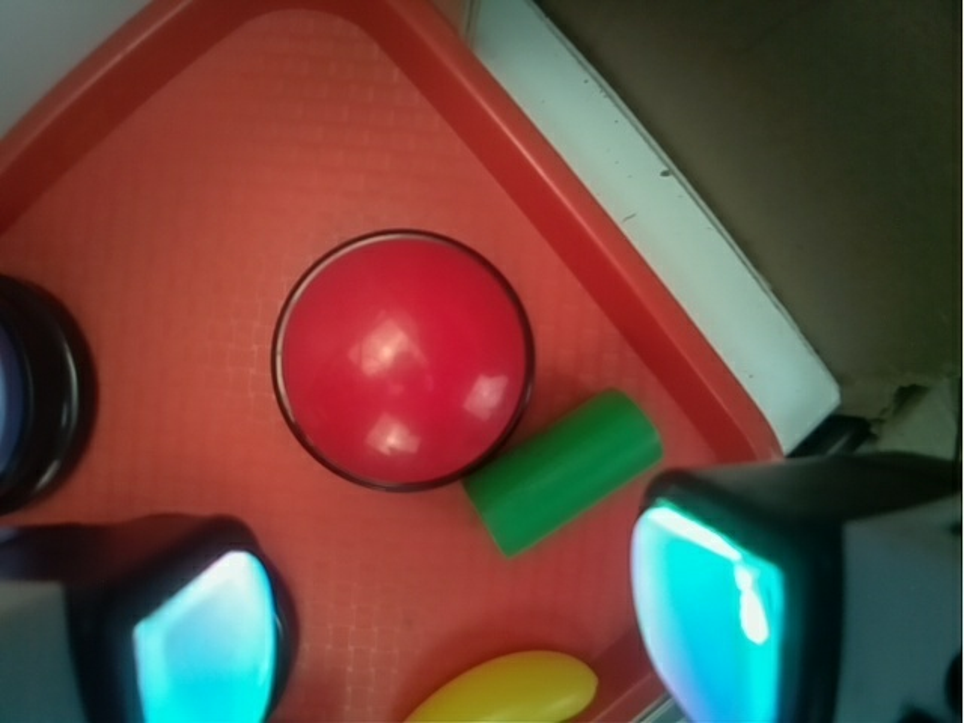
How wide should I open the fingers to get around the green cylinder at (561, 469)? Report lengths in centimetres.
2.9 cm
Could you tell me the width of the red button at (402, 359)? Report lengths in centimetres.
7.8 cm
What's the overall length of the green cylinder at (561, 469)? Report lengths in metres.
0.063 m
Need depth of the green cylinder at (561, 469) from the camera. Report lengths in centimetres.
16.0 cm
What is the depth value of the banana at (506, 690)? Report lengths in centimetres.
16.8 cm
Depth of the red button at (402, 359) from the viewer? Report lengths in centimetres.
14.2 cm
